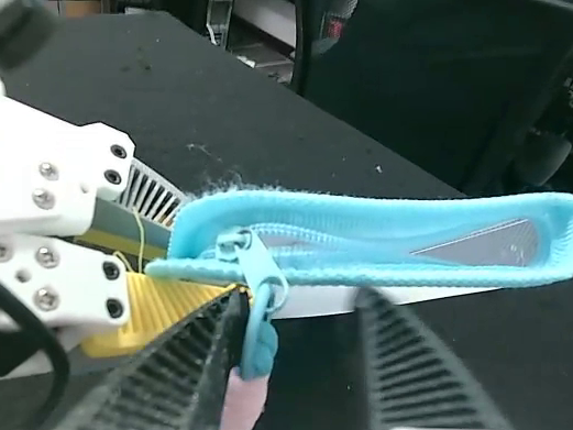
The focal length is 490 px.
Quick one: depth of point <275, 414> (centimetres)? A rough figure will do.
26 centimetres

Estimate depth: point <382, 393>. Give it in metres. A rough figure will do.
0.09 metres

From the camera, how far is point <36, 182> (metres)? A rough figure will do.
0.13 metres

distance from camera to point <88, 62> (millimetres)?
532 millimetres

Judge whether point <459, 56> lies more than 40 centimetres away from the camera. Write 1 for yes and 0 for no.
1

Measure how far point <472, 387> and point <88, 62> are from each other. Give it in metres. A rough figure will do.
0.54 metres

